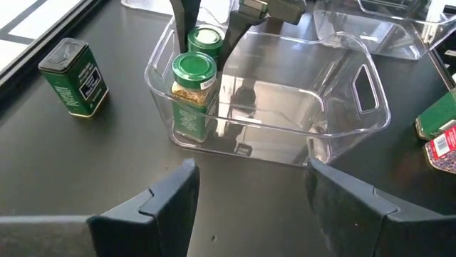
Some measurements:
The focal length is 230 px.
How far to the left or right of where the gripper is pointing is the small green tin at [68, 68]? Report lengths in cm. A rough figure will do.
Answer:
Left by 19 centimetres
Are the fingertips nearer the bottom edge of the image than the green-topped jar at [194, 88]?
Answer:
Yes
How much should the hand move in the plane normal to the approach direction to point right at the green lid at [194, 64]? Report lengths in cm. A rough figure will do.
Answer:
Left by 5 centimetres, up by 4 centimetres
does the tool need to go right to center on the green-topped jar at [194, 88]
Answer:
No
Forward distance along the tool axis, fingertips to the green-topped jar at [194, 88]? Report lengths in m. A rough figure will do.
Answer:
Around 0.14 metres
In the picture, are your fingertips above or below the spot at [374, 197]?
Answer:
Above
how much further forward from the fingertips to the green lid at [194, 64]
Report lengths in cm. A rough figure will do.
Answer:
Around 15 centimetres
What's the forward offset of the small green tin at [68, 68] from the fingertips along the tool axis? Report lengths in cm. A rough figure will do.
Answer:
Around 17 centimetres
